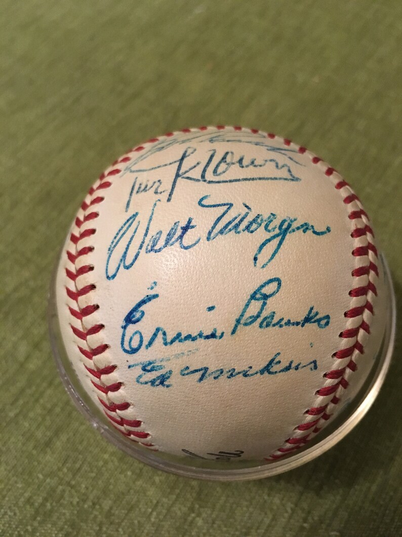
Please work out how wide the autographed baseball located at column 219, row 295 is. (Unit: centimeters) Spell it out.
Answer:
Seven centimetres.
